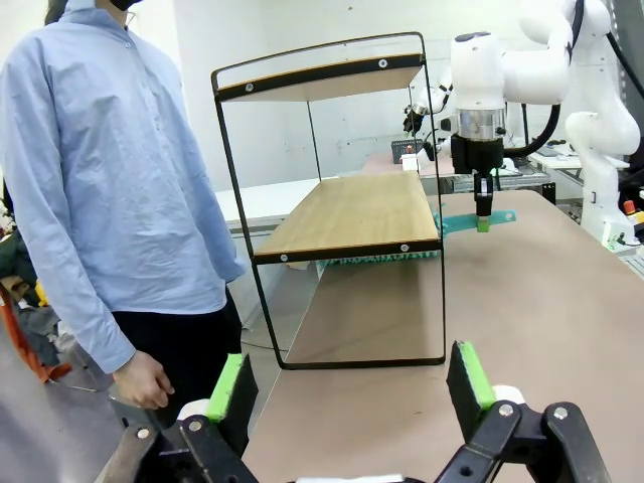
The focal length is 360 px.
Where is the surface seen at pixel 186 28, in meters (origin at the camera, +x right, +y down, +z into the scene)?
(-0.821, -1.326, 1.675)

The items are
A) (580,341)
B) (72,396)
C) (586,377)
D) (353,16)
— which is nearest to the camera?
(586,377)

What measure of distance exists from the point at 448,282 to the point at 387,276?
11.4cm

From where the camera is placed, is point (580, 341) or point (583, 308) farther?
point (583, 308)

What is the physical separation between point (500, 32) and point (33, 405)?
4.725 metres

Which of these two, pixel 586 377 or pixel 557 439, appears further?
pixel 586 377

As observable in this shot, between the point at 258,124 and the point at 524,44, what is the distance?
2700 mm

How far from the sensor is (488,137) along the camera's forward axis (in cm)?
50.8

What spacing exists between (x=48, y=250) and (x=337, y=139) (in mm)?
3347

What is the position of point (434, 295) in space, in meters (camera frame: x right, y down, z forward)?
(0.167, 0.057, 0.560)

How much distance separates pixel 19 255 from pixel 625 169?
145.96 inches

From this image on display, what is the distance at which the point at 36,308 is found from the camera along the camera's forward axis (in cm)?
143.7

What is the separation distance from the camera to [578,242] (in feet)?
2.089

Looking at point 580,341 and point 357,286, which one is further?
point 357,286

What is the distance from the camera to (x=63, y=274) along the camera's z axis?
0.425 metres

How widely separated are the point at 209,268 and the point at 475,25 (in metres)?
3.490

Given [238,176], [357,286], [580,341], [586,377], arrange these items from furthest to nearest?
[238,176]
[357,286]
[580,341]
[586,377]

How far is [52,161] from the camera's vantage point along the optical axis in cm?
41.0

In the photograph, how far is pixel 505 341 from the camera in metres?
0.420

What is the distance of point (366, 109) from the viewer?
334.9 cm

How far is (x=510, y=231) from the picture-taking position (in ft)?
2.425

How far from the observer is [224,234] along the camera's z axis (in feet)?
2.396

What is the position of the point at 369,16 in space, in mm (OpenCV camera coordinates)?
(378, -2301, 2890)
